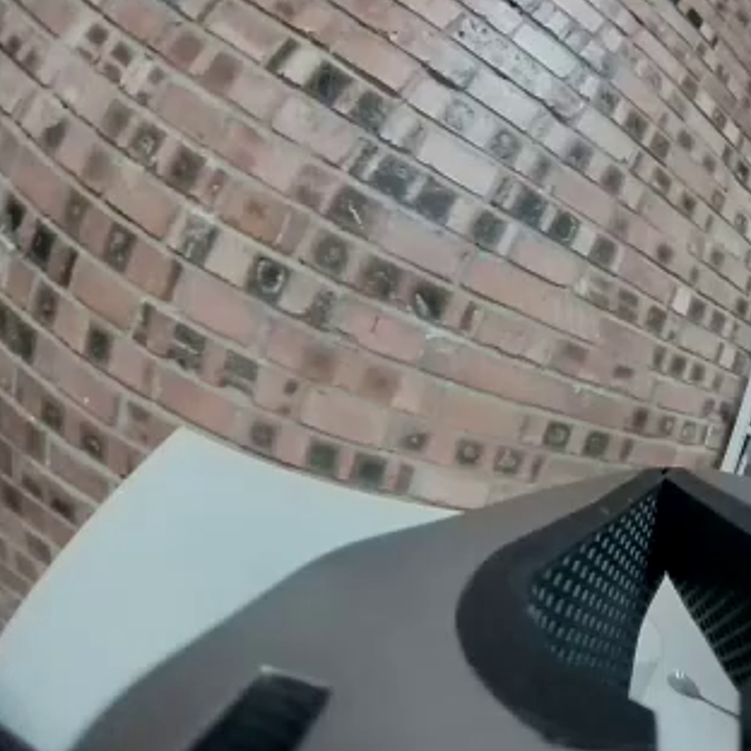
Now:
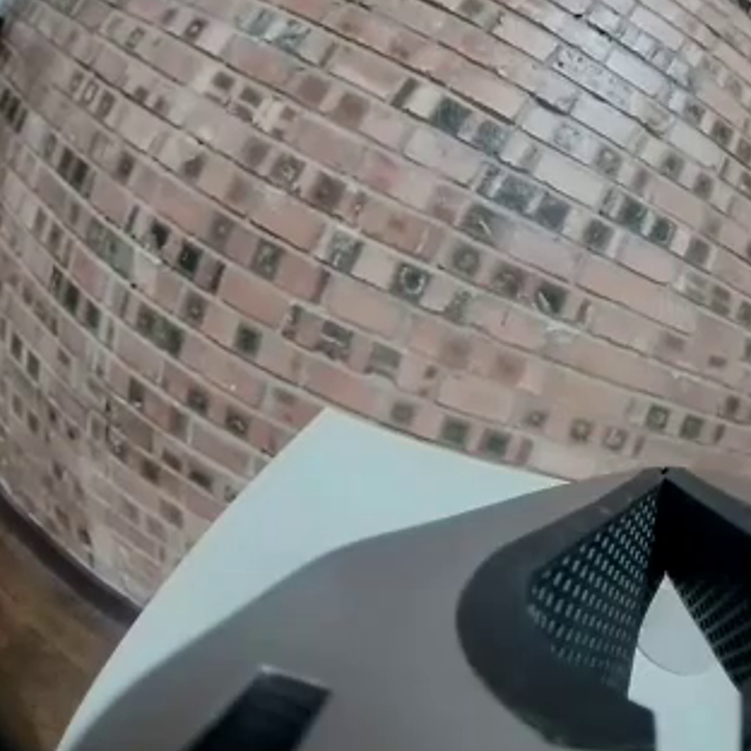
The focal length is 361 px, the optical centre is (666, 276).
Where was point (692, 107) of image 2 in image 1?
[605, 94]
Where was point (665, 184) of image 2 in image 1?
[569, 175]
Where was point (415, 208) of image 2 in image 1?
[278, 190]
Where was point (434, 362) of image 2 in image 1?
[295, 374]
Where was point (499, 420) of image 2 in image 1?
[372, 442]
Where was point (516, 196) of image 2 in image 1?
[394, 179]
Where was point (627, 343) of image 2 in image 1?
[519, 352]
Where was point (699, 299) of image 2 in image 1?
[603, 304]
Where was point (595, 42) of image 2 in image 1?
[504, 14]
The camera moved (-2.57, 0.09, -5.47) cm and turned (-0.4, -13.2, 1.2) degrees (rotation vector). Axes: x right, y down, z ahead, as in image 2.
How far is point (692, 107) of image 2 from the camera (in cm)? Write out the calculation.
In image 1: (605, 94)
Lens distortion: too large to triangulate
Estimated depth ≈ 66.9 cm
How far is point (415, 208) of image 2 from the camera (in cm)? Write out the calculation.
In image 1: (278, 190)
Lens distortion: too large to triangulate
Estimated depth ≈ 45.4 cm
